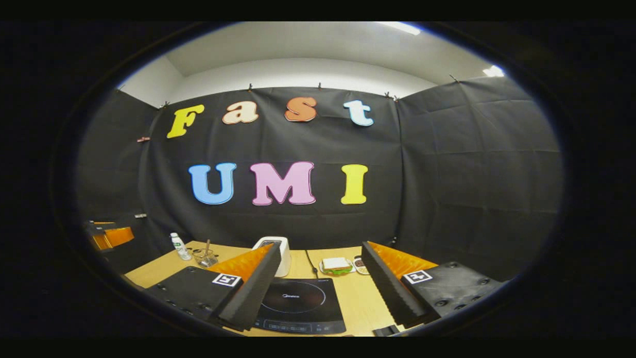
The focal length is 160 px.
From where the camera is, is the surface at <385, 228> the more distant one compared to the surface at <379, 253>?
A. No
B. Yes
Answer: B
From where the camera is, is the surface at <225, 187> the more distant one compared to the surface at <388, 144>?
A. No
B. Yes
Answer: A
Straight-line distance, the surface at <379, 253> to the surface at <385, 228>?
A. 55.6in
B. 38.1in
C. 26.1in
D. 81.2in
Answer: B
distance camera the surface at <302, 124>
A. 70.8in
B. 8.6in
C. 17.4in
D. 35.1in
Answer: D
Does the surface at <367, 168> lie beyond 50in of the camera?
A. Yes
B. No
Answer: B
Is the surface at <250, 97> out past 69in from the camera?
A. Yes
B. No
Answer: B
